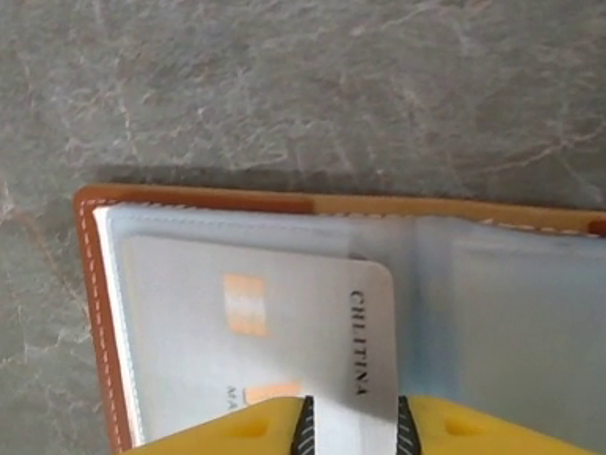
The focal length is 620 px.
Point (63, 232) and the pale plastic credit card at (262, 323) are 6.3 centimeters apart.
The camera sees point (376, 99) at a depth of 9.5 centimeters.
A straight line from point (142, 214) to point (81, 361) would be 5.6 centimeters long.
Of point (60, 49) and point (81, 361), the more remote from the camera is point (81, 361).
Straight-line distance, point (359, 142) to point (376, 99): 0.8 centimeters.
